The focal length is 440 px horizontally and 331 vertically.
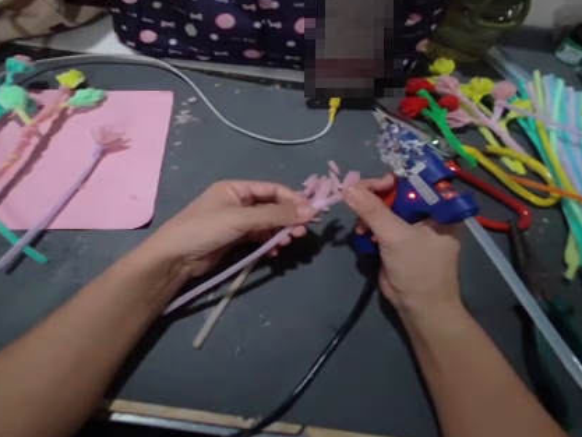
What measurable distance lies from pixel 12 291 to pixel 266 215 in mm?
225

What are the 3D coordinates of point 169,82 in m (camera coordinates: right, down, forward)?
(-0.141, -0.206, 0.472)

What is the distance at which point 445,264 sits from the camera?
31.3 cm

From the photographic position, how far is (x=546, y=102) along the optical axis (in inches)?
19.34

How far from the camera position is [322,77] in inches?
17.91

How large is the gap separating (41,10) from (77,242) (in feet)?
1.118

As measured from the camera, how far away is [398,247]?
1.025 feet

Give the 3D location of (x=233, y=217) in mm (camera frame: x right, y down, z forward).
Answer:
(-42, -3, 328)

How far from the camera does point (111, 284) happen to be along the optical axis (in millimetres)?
307

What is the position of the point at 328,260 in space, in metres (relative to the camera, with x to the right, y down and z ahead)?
(0.032, 0.044, 0.406)

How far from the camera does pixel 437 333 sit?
321 millimetres

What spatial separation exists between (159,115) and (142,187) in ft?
0.365

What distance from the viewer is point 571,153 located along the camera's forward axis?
468 millimetres

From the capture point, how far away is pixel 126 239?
15.82 inches

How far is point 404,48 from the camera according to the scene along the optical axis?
1.476 feet

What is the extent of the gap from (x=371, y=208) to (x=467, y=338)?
122 mm
